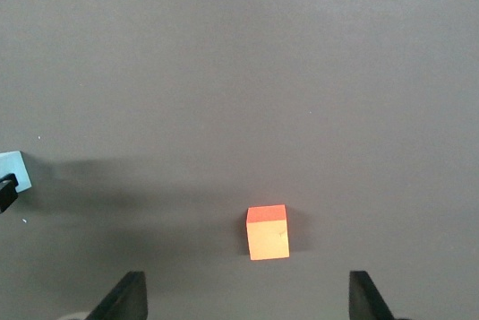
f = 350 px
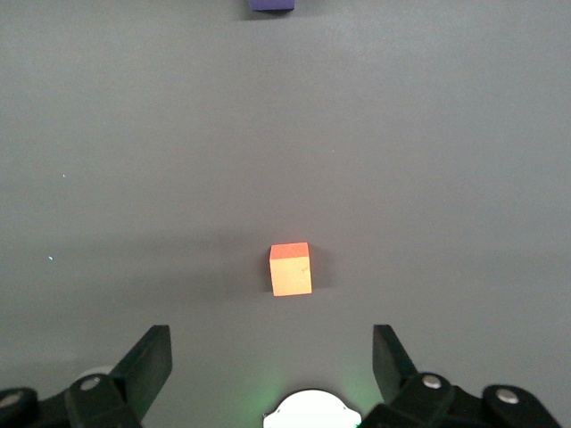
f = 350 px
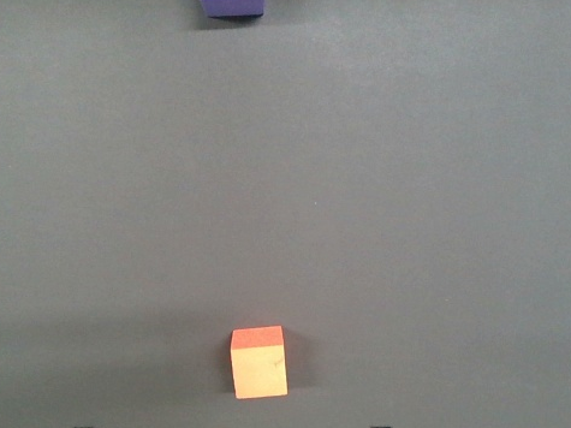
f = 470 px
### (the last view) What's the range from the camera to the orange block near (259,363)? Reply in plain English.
The orange block near (259,363) sits about 52.7 cm away.

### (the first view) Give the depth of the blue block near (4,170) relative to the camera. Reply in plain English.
The camera is 50.5 cm from the blue block near (4,170).

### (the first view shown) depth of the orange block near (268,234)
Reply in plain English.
The orange block near (268,234) sits about 52.0 cm away.

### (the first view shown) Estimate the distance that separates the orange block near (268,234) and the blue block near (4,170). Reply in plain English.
Roughly 39.9 cm.

